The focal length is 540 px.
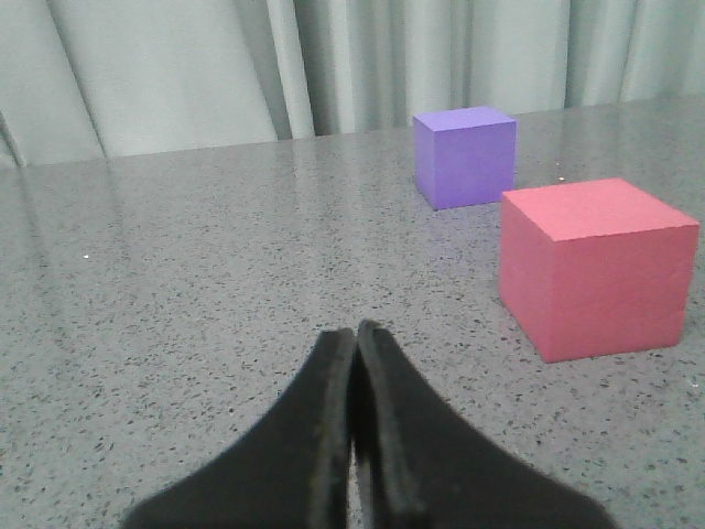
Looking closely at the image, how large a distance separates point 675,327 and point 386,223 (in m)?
0.199

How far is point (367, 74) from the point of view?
0.639 m

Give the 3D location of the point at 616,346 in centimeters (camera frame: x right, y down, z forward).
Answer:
(11.3, 4.6, 23.4)

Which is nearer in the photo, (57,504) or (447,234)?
(57,504)

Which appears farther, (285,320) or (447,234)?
(447,234)

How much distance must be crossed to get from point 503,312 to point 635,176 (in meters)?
0.234

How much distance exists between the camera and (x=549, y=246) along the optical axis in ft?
0.713

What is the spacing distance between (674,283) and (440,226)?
0.169 meters

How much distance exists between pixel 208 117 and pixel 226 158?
0.071m

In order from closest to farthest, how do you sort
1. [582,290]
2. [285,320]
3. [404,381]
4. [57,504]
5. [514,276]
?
[404,381] → [57,504] → [582,290] → [514,276] → [285,320]

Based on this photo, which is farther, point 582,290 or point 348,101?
point 348,101

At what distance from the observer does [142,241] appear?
395mm

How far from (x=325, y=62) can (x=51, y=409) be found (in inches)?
19.60

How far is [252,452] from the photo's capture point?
70 millimetres

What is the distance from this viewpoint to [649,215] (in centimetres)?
22.4

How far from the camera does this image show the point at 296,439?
0.241 feet

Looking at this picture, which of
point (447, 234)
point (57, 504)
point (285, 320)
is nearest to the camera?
point (57, 504)

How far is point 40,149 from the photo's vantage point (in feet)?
2.005

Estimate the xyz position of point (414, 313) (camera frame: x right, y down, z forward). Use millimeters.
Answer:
(32, 38, 279)

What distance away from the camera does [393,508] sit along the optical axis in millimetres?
63

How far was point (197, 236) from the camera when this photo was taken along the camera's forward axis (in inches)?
15.54

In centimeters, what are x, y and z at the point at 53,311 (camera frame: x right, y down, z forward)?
(-17.2, 4.1, 31.3)

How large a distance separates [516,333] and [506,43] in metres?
0.478
